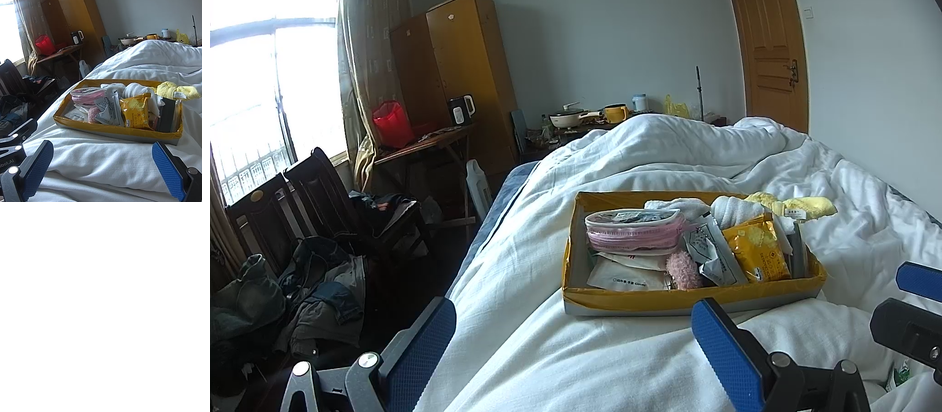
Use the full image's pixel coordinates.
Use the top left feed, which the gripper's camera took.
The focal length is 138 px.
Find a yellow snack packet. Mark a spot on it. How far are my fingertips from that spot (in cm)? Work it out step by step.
Where the fingertips would meet: pixel (103, 141), depth ~ 12.9 cm
Yellow snack packet: pixel (134, 113), depth ~ 25.7 cm
Ahead = object depth - fingertip depth = 25.7 - 12.9 = 12.8 cm
Right of the fingertips ~ 6.0 cm
Down from the fingertips ~ -1.7 cm
Distance = sqrt(ahead**2 + right**2 + down**2) = sqrt(12.8**2 + 6.0**2 + (-1.7)**2) = 14.2 cm
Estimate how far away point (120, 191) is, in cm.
17.0
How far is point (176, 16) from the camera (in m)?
1.871
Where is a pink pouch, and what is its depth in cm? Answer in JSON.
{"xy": [86, 94], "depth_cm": 31.0}
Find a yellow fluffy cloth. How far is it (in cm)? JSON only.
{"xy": [178, 88], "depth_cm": 28.4}
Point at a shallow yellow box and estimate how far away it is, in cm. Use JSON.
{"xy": [116, 128], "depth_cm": 26.1}
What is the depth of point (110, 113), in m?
0.281
